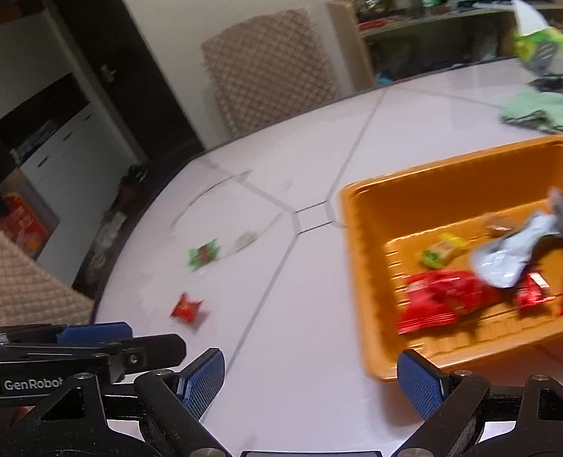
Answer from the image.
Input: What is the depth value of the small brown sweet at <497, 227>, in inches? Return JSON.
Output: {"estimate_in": 12.1}
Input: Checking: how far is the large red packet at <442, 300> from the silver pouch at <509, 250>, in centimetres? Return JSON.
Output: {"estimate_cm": 8.3}
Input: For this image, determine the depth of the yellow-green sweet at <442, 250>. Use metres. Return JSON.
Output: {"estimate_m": 0.313}
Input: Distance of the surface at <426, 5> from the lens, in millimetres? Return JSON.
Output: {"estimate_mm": 1088}
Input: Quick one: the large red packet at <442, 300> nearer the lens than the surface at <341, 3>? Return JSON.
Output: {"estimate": true}
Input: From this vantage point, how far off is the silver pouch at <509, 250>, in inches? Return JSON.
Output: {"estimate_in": 10.5}
